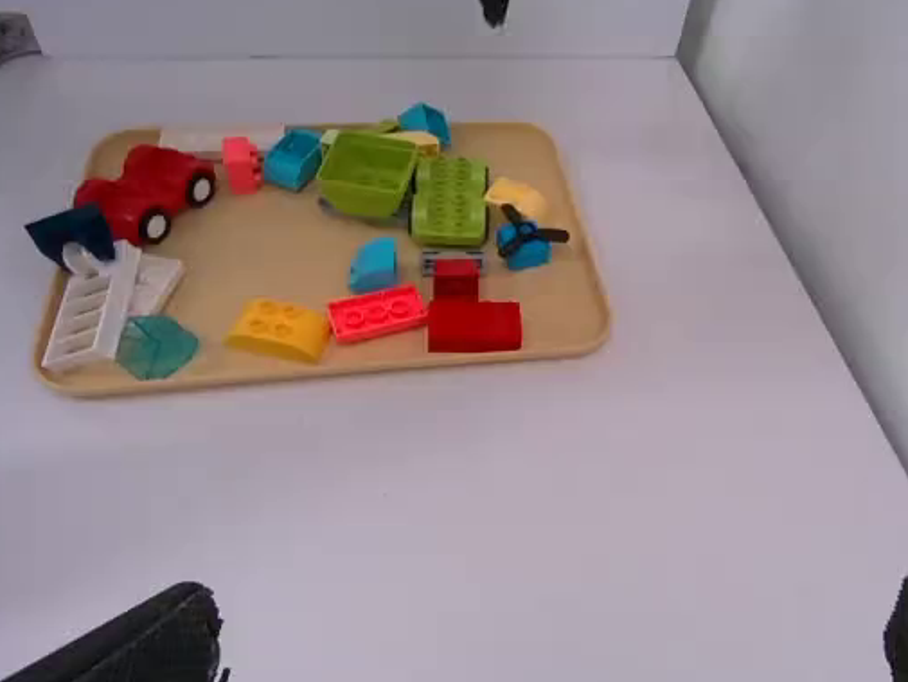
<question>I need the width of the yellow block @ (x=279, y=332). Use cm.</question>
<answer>Approximately 3.6 cm</answer>
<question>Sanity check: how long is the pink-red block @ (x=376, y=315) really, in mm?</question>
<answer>Approximately 66 mm</answer>
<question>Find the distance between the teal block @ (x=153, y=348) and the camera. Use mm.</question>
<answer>Approximately 445 mm</answer>
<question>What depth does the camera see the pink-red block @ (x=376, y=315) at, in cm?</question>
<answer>Approximately 49.0 cm</answer>
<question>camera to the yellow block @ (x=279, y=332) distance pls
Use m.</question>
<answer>Approximately 0.459 m</answer>
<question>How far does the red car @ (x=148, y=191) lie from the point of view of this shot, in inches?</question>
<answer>Approximately 20.1 in</answer>
